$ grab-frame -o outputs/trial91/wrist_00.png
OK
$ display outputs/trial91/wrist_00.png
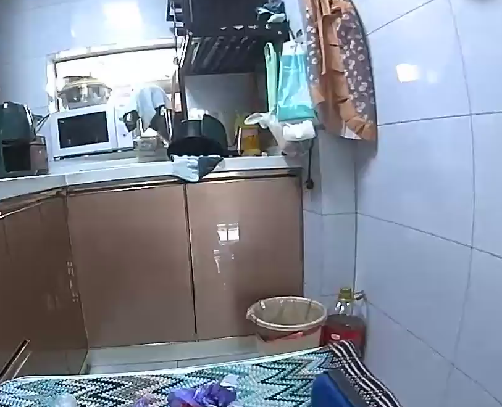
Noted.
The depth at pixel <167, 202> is 1.38 m.
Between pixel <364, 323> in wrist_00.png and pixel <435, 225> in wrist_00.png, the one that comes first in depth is pixel <435, 225> in wrist_00.png.
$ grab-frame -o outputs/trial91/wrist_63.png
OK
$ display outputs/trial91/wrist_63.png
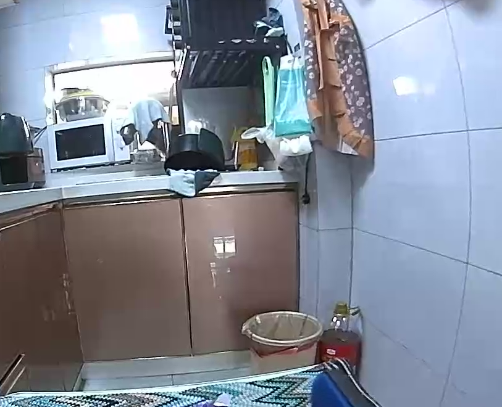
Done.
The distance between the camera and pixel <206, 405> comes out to 0.43 m.
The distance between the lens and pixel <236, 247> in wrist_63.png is 1.45 m.
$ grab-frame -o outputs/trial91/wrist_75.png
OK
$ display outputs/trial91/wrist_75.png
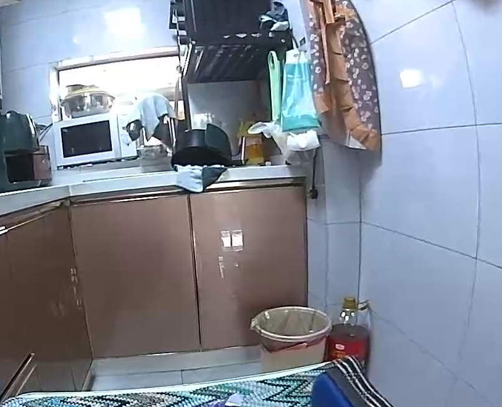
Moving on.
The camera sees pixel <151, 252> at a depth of 1.37 m.
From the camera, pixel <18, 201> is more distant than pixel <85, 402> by 0.30 m.
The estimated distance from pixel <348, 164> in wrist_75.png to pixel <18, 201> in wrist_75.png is 1.06 m.
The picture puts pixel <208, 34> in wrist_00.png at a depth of 1.36 m.
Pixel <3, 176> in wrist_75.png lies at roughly 1.18 m from the camera.
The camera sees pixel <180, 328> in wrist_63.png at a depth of 1.42 m.
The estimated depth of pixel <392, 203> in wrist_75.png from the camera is 1.15 m.
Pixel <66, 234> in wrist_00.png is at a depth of 1.23 m.
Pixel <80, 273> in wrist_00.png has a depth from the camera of 1.32 m.
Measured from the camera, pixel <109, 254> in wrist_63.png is 1.33 m away.
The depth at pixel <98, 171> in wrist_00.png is 1.31 m.
